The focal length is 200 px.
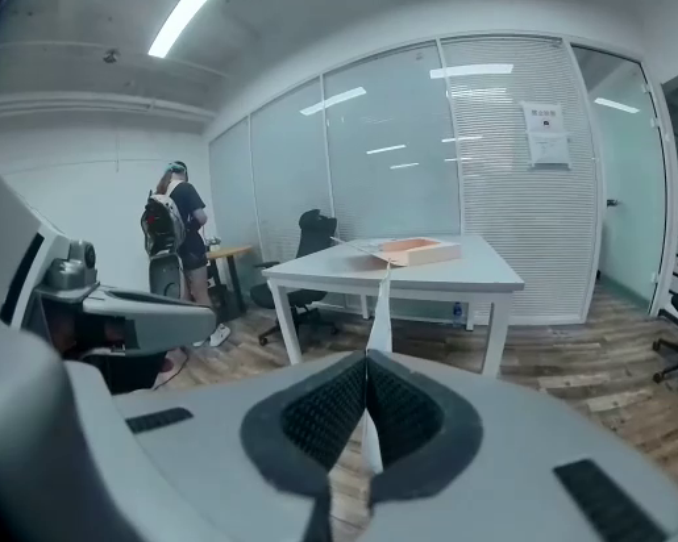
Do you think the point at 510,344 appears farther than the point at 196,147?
No

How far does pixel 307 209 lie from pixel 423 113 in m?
1.338

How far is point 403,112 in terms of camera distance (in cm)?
120.8

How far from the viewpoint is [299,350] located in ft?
3.501

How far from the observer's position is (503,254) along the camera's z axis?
1.146 m

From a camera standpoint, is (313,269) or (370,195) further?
(370,195)

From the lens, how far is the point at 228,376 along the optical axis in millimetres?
1283

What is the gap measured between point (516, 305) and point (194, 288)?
2630 mm

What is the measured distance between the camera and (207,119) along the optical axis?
2.376 metres

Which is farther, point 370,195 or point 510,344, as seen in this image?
point 370,195

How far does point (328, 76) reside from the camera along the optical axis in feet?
4.588

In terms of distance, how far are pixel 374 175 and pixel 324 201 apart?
0.538 m

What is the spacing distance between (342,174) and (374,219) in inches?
19.47

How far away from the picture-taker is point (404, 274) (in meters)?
0.625

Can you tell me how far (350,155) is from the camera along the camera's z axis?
5.041ft

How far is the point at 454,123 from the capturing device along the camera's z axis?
41.36 inches

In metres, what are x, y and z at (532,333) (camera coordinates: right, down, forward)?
(1.433, 0.514, 1.066)

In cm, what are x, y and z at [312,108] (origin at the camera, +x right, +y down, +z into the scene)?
(-29.9, -154.9, 157.1)

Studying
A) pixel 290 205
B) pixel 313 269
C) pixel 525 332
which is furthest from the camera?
pixel 290 205

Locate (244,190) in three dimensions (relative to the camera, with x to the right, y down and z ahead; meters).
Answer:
(-1.234, -1.008, 2.343)

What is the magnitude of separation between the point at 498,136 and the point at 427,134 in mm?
523

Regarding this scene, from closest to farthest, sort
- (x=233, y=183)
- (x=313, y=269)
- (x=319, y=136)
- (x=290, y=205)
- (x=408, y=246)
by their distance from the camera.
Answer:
(x=313, y=269) < (x=408, y=246) < (x=319, y=136) < (x=290, y=205) < (x=233, y=183)

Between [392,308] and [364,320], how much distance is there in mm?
293
